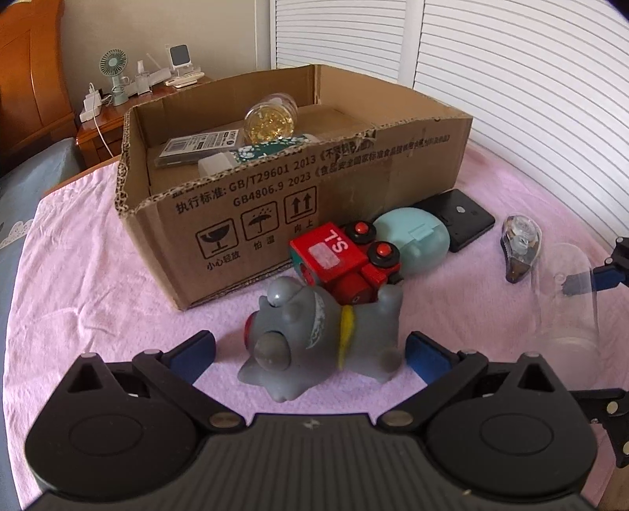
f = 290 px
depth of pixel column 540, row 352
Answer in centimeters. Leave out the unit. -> 13.9
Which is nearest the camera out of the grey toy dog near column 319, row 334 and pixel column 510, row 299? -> grey toy dog near column 319, row 334
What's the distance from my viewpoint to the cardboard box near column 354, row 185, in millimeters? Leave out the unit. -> 167
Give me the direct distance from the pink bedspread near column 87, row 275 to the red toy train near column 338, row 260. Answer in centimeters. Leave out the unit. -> 18.9
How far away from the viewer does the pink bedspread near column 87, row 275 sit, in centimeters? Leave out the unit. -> 17.7
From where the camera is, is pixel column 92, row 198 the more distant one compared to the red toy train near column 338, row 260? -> yep
